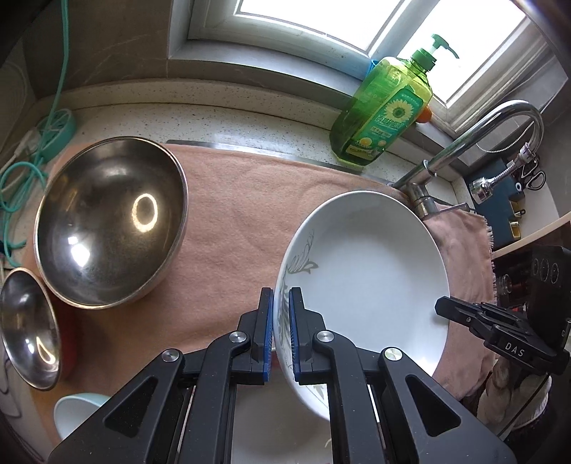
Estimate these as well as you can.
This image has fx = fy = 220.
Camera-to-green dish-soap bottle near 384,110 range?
0.253 meters.
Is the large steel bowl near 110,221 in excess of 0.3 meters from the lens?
No.
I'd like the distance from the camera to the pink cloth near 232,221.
0.225 meters.
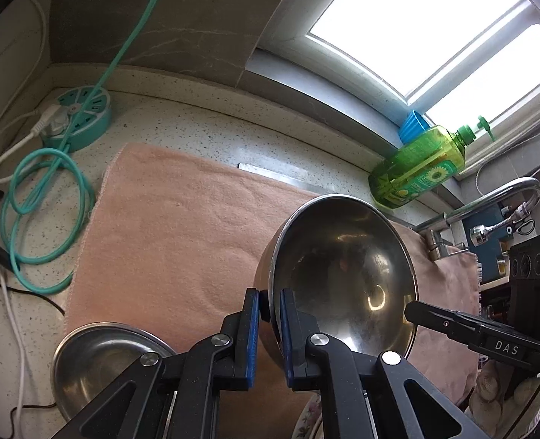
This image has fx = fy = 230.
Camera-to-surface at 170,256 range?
0.197 meters.
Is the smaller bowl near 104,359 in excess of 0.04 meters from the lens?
Yes.
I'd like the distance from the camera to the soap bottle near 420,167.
0.341 meters.
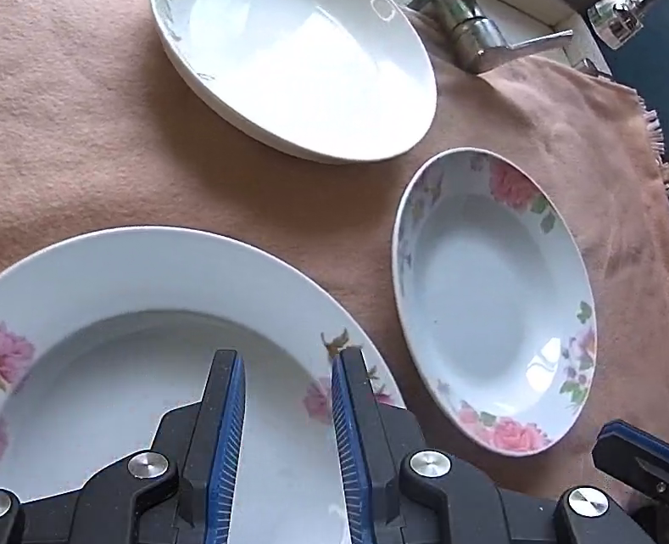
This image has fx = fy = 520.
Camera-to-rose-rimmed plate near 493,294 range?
0.316 meters.
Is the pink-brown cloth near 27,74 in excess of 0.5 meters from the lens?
No.
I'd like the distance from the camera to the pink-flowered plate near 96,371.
0.171 meters.
